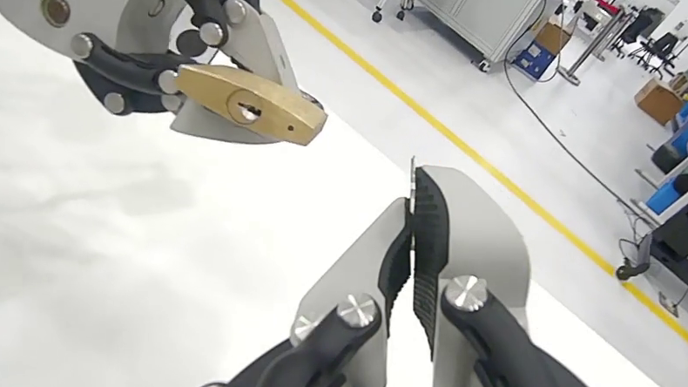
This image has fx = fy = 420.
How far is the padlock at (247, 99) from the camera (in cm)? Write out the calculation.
True span ≈ 5.4 cm
Edges: (175, 72), (321, 128)
Span in pixels = sqrt((321 - 175)^2 + (128 - 72)^2) = 156 px
Distance from the camera = focal length * true span / span in pixels = 420 * 5.4 / 156 = 14.5 cm
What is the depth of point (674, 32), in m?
5.323
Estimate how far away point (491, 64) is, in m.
3.072
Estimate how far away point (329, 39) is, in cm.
224.2
